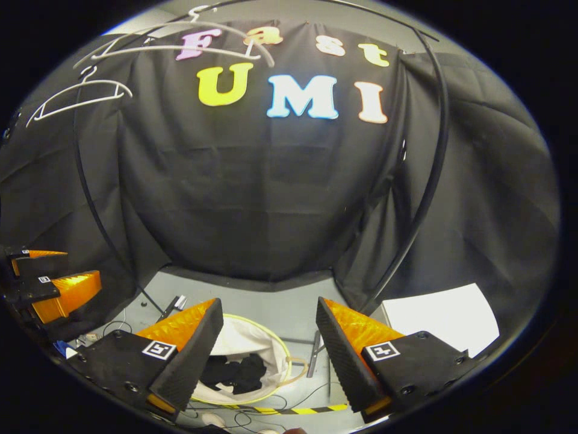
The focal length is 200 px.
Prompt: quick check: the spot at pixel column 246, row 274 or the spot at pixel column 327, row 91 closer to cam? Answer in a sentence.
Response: In the comparison between the spot at pixel column 246, row 274 and the spot at pixel column 327, row 91, the closer to the camera is the spot at pixel column 327, row 91.

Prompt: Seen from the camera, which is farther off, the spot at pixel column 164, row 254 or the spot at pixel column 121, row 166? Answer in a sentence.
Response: Between the spot at pixel column 164, row 254 and the spot at pixel column 121, row 166, the one lying at greater depth is the spot at pixel column 164, row 254.

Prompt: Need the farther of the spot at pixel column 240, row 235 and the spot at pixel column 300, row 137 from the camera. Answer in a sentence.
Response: Between the spot at pixel column 240, row 235 and the spot at pixel column 300, row 137, the one lying at greater depth is the spot at pixel column 240, row 235.

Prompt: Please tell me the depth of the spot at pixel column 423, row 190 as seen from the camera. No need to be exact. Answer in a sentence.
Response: The spot at pixel column 423, row 190 lies at roughly 728 millimetres from the camera.

